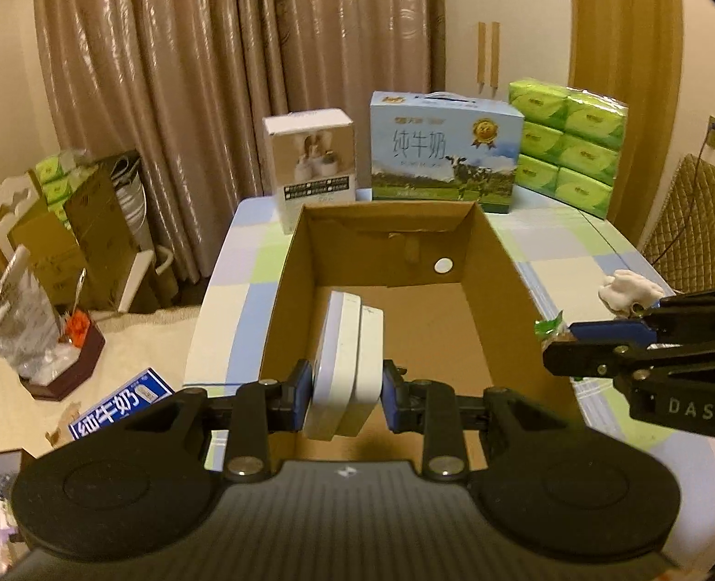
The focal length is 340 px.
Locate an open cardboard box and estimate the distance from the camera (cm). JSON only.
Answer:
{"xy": [499, 268], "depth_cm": 33.5}

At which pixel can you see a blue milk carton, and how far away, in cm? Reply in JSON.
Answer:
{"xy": [444, 153], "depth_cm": 56.0}

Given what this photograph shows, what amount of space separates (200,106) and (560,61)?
1341mm

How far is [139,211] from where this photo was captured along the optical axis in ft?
3.906

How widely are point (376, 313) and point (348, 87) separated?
134.7 centimetres

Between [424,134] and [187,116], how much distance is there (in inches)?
46.08

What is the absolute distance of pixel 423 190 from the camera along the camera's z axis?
61.2 centimetres

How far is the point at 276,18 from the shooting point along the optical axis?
1006 mm

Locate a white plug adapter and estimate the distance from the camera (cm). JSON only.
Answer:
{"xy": [343, 360], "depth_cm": 14.1}

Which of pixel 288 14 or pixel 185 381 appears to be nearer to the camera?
pixel 185 381

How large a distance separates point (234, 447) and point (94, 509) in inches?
1.39

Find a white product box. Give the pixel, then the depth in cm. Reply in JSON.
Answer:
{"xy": [310, 162], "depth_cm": 51.0}

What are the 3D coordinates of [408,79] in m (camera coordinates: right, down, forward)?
(0.225, -0.904, 1.269)

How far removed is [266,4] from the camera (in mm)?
941

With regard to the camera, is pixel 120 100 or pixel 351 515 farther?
pixel 120 100

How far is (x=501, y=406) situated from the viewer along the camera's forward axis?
87 millimetres

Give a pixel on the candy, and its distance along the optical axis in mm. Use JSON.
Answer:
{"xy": [550, 325], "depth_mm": 171}

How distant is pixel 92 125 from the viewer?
112.6cm

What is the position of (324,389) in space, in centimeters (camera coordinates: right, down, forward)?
(-1.3, 4.0, 13.4)

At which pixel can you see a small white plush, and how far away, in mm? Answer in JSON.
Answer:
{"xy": [630, 291], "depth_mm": 372}

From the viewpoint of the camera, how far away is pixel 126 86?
1008 mm

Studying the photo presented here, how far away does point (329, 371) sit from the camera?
138mm

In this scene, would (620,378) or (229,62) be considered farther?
(229,62)
